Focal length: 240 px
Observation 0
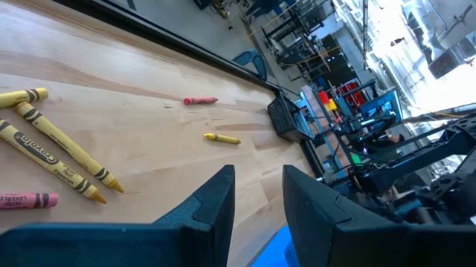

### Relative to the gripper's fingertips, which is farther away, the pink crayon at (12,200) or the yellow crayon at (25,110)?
The yellow crayon.

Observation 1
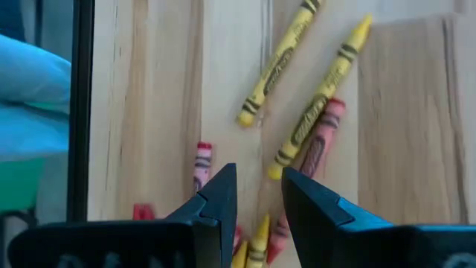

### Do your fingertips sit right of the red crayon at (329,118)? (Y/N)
N.

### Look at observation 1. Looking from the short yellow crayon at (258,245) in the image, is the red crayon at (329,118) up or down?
Up.

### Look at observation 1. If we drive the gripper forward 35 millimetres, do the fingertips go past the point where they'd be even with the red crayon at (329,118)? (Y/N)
Y.

